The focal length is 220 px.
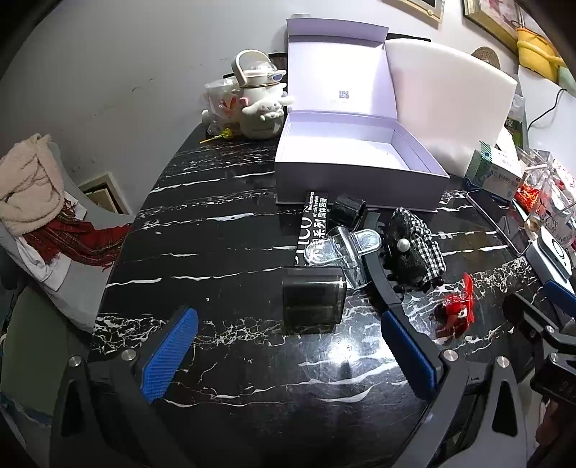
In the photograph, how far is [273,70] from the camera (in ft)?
1.038

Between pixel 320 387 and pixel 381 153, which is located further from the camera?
pixel 381 153

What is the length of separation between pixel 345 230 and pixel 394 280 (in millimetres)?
66

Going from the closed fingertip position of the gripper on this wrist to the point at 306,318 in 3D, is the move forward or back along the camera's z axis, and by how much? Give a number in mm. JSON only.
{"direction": "forward", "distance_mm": 28}

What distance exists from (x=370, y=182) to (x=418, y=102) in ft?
0.852

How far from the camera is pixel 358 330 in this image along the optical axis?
164mm

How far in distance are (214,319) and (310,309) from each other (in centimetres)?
8.5

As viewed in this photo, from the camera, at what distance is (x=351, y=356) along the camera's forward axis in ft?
0.491

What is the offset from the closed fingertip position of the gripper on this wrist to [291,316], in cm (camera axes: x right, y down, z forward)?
(0.4, 1.9, 2.8)

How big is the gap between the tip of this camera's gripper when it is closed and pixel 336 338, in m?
0.064

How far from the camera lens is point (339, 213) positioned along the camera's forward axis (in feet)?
0.684

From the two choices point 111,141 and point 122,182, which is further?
point 122,182

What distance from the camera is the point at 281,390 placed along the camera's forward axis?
0.136 m

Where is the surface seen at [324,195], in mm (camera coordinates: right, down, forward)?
(43, -55, 248)

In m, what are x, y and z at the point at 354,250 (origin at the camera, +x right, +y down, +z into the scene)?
(0.061, 0.006, 0.192)

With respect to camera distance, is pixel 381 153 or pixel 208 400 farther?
pixel 381 153

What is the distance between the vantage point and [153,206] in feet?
0.963

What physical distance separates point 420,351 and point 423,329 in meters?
0.117

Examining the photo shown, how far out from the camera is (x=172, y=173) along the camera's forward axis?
35.7 cm

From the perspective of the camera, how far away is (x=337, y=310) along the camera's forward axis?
0.494 ft

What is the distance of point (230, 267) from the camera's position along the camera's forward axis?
21.2 centimetres

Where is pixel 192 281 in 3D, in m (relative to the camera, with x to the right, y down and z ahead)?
(-0.094, 0.037, 0.202)

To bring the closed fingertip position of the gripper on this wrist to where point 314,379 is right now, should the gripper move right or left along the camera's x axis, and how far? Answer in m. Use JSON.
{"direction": "right", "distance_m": 0.021}

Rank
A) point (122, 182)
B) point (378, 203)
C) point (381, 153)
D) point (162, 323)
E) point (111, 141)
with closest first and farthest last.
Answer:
point (162, 323), point (378, 203), point (381, 153), point (111, 141), point (122, 182)

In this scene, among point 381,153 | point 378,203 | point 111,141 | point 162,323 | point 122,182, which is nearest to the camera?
point 162,323

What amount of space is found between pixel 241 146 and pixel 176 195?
17.6 cm

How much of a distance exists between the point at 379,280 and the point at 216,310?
0.145 meters
